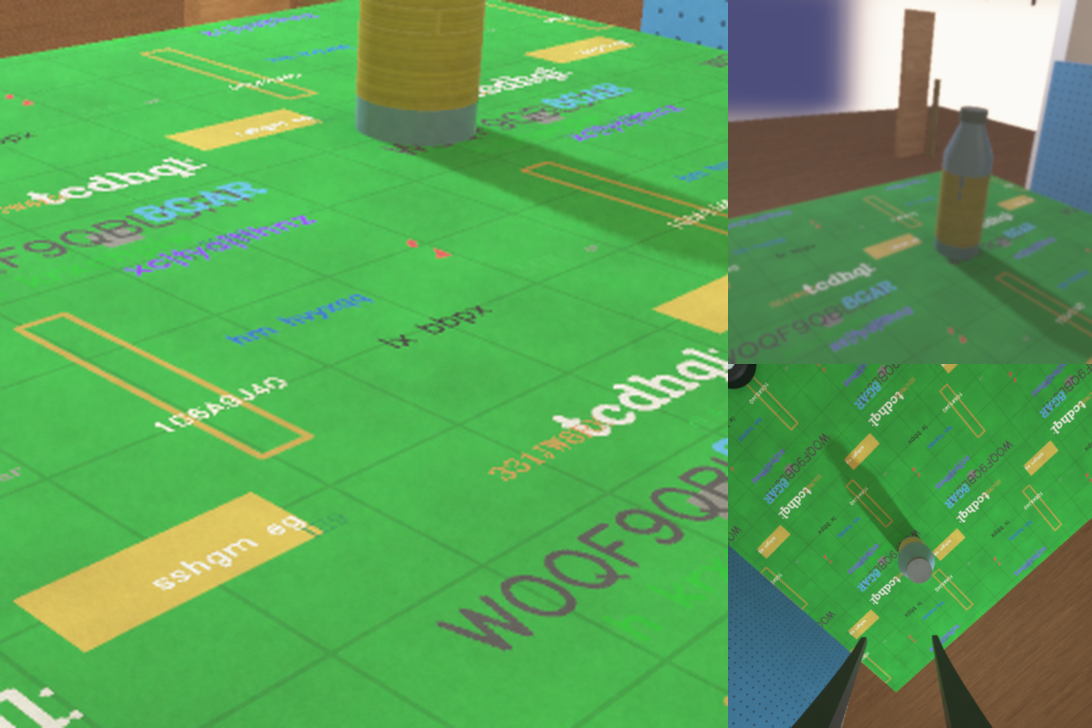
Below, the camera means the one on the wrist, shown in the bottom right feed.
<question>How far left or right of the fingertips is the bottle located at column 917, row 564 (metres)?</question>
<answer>Right by 0.016 m</answer>
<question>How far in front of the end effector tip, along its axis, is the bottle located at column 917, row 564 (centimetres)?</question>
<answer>10.3 cm</answer>
